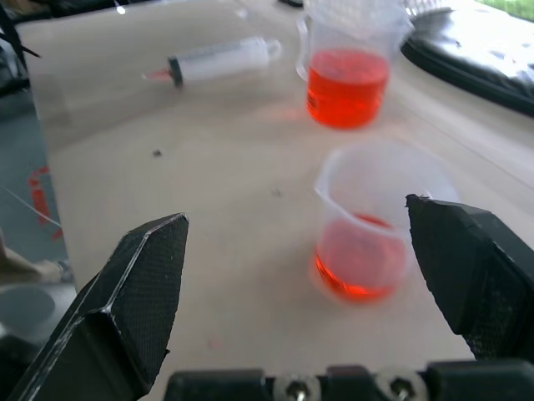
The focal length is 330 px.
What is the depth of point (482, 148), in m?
0.328
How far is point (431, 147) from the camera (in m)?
0.331
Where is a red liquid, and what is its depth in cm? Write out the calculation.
Location: (336, 106)
Opposite edges: (309, 85), (383, 92)
Size in the image = sqrt((383 - 309)^2 + (92 - 85)^2) = 74 px
Real size: about 7.5 cm
Depth = focal length * real size / size in the image = 330 * 7.5 / 74 = 33.4 cm
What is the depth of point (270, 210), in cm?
27.3
